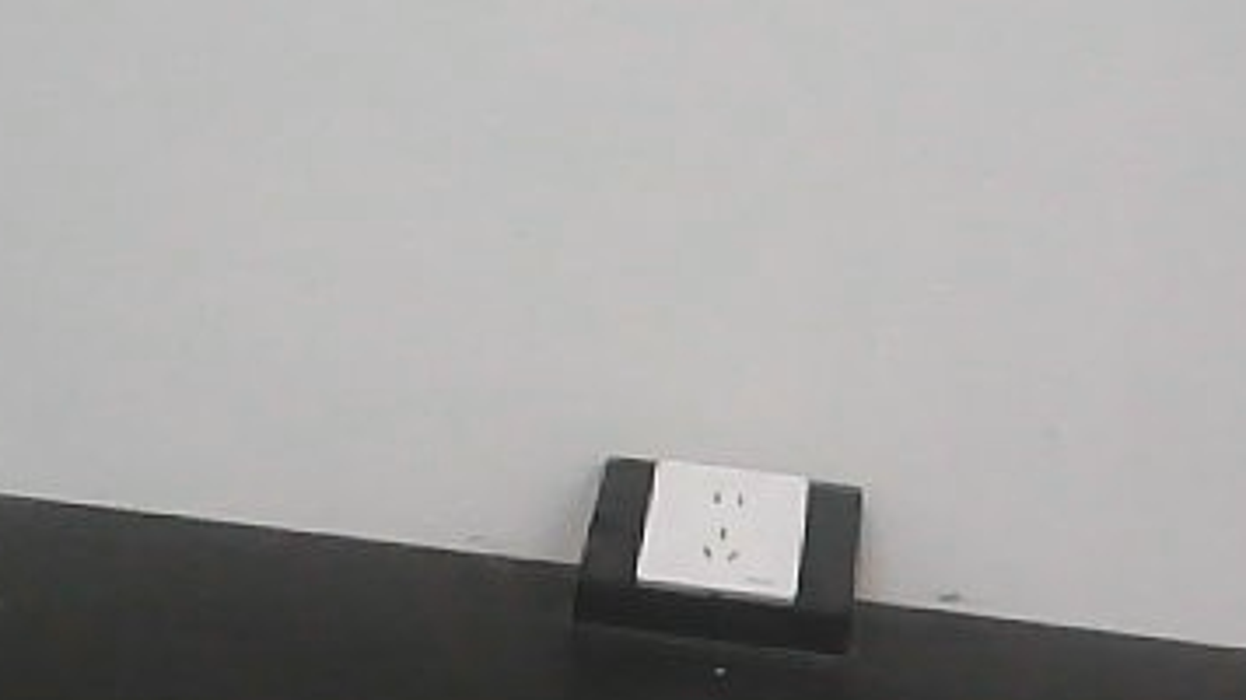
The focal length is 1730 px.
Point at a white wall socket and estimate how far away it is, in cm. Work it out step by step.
Location: (726, 526)
Opposite edges: (646, 521), (802, 541)
Apparent span = √((802 − 646)² + (541 − 521)²) = 157 px
Physical span ≈ 8.5 cm
Depth = focal length × physical span ÷ apparent span = 1730 × 8.5 ÷ 157 = 93.7 cm
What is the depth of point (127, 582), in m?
0.893
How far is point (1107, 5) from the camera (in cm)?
89.0
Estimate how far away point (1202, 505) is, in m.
0.953
